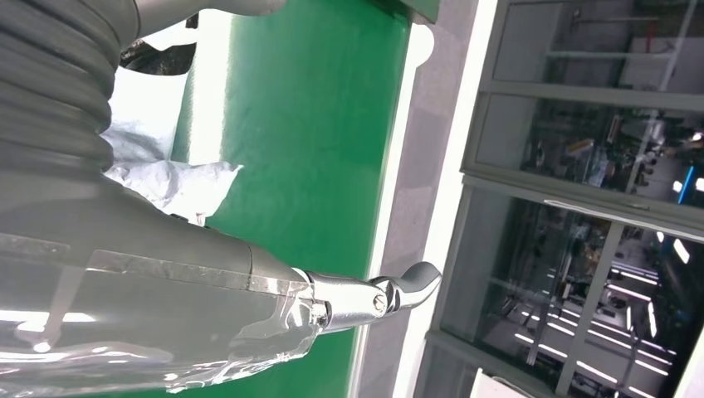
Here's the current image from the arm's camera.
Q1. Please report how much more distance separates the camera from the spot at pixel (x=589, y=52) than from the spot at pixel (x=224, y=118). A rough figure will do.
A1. 2.3 m

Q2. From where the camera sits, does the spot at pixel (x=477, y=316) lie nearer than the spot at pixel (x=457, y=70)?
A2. no

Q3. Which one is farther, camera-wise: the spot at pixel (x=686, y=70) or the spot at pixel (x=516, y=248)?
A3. the spot at pixel (x=516, y=248)

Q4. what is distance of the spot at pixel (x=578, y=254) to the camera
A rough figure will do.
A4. 2.9 m

